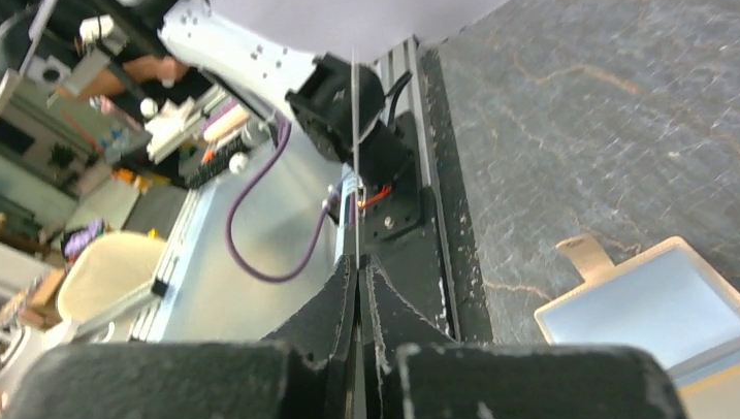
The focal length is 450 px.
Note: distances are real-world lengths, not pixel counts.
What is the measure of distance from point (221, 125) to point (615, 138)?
2.806ft

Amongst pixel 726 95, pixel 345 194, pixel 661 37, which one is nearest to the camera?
pixel 726 95

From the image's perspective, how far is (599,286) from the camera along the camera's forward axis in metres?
0.277

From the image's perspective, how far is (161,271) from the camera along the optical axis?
0.806 m

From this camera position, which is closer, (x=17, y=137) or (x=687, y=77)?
(x=687, y=77)

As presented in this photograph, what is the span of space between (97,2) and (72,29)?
281 millimetres

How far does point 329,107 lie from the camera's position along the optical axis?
16.53 inches

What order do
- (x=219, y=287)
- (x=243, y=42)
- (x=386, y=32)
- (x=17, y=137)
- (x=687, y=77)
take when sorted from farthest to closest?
(x=17, y=137), (x=386, y=32), (x=219, y=287), (x=243, y=42), (x=687, y=77)

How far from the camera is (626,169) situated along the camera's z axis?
340 millimetres

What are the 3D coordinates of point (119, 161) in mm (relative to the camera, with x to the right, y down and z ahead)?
(-908, -174, 1592)

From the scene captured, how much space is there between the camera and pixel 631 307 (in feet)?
0.864

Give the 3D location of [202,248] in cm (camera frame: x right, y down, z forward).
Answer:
(-28.3, 6.6, 74.9)

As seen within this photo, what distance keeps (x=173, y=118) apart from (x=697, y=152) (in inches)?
53.15

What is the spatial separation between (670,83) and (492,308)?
23.2cm

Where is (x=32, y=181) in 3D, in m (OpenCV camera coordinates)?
(-3.678, -0.308, 4.757)

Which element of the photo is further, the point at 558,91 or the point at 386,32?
the point at 386,32

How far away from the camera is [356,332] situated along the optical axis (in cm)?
8.5

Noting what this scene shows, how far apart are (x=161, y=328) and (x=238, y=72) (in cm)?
42.8

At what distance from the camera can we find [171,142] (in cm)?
132.7

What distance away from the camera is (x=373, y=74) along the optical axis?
0.438 meters

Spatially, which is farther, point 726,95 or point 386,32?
point 386,32

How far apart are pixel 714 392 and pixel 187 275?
0.690 m

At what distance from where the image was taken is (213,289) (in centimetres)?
64.1
